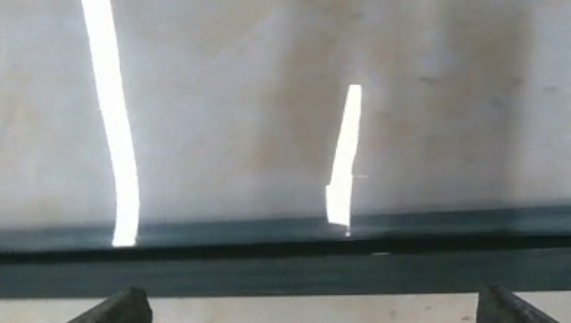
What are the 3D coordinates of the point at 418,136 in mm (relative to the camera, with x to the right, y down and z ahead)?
(40, -7, 188)

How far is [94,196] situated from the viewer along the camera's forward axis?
0.736 ft

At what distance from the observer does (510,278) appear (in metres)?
0.187

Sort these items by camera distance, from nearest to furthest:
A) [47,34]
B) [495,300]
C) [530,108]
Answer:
[495,300]
[530,108]
[47,34]

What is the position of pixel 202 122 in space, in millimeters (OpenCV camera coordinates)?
(-26, -12, 204)

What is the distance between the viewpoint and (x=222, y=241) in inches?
8.55

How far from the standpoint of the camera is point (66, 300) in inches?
9.02

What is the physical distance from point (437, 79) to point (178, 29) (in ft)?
0.257

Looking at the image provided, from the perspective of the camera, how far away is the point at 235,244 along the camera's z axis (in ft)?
0.705

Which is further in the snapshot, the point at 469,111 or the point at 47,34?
the point at 47,34

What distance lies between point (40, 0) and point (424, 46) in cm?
11.8

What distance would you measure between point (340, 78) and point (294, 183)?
0.124 ft

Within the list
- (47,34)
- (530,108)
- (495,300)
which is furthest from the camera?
(47,34)

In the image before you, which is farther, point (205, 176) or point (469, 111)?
point (205, 176)

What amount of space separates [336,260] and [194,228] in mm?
52

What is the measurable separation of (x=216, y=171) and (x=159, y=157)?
20 millimetres

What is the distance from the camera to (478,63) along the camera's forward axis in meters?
0.177

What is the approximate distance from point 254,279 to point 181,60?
7.3 cm

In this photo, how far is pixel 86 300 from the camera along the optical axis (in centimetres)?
22.7

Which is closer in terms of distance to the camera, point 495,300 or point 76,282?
point 495,300

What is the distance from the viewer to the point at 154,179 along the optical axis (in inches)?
8.50

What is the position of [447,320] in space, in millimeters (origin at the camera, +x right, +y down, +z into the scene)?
(55, 54, 208)

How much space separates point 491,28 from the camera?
17.3 centimetres
